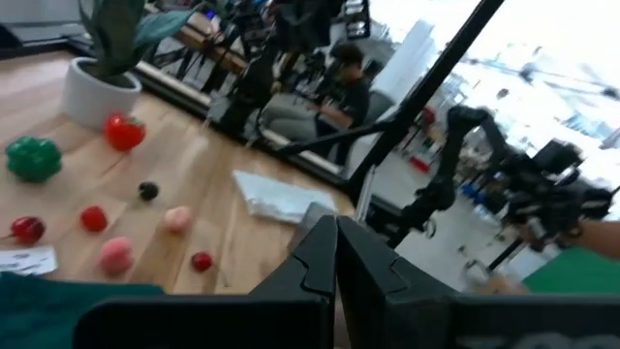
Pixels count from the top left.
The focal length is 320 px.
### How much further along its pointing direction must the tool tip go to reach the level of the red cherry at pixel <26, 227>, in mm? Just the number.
150

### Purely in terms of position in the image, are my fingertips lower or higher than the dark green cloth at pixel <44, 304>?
higher

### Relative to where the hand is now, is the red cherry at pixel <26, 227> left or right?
left

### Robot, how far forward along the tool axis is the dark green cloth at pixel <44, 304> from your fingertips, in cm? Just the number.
9.3

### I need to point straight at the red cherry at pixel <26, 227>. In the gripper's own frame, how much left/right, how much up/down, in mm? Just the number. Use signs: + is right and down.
-267, 82

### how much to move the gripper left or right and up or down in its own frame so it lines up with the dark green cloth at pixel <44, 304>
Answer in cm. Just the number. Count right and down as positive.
-21.6, 11.8

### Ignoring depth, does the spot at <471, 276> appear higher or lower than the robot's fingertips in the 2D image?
lower

